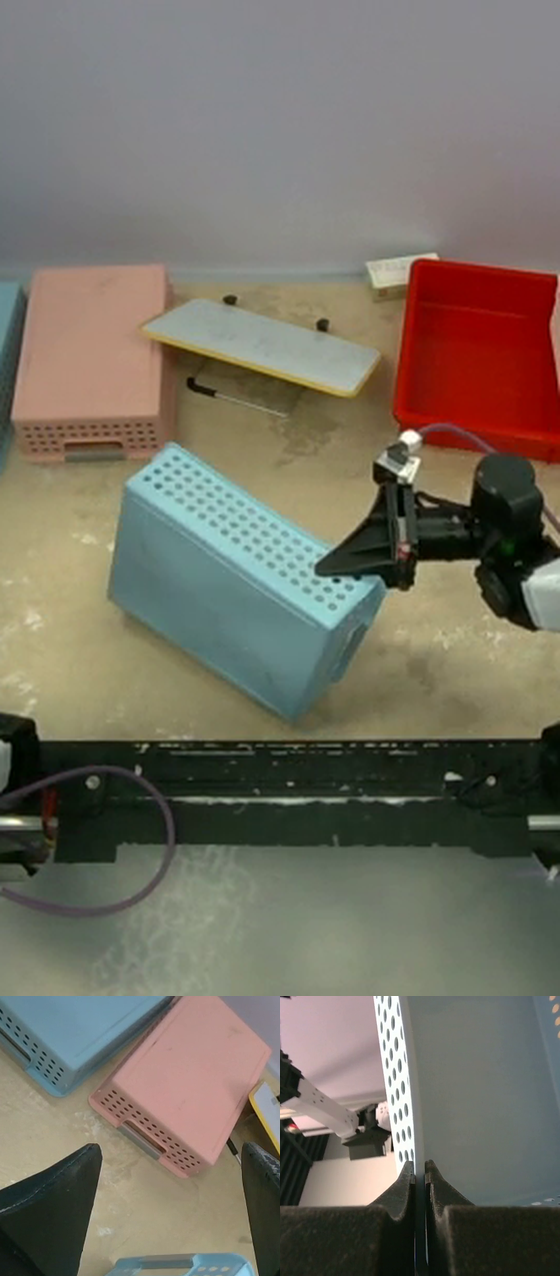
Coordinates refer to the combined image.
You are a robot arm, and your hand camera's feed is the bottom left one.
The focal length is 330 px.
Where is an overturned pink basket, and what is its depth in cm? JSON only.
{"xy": [185, 1079], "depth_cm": 49.4}
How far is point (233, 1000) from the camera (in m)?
0.683
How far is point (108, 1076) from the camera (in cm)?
48.4
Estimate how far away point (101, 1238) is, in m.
0.448
